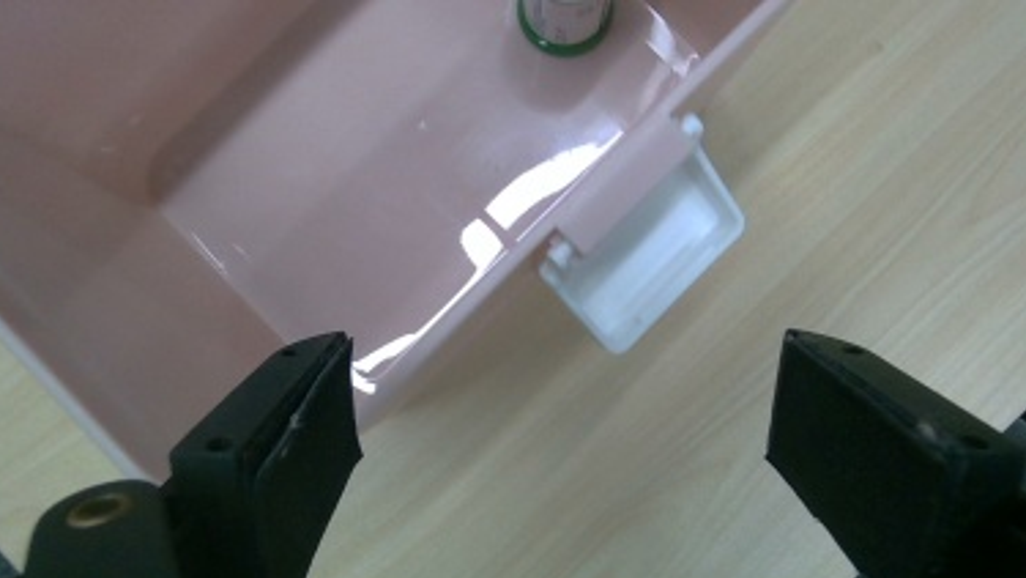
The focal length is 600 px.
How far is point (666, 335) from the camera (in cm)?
24.6
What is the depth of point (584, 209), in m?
0.115
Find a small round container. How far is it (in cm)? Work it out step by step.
Pixel: (559, 28)
Edge pixels: (523, 28), (606, 28)
Size in pixels = 606 − 523 = 83 px
Real size ≈ 3.3 cm
Distance = focal length × real size / size in pixels = 600 × 3.3 / 83 = 23.9 cm
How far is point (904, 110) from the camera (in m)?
0.248
